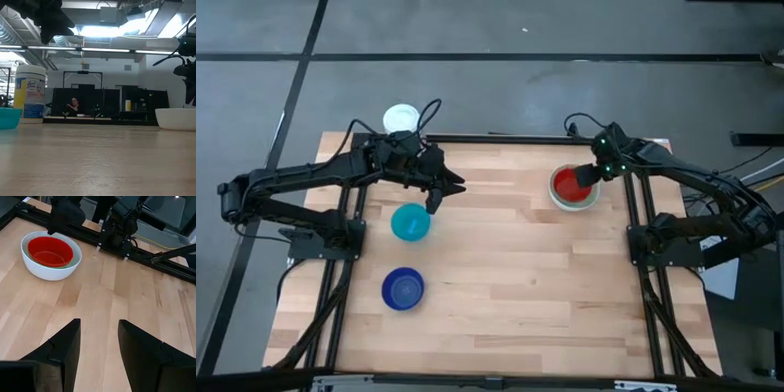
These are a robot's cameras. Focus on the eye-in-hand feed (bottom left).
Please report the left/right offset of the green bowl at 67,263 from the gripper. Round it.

5 cm to the left.

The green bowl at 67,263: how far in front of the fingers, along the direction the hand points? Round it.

37 cm.

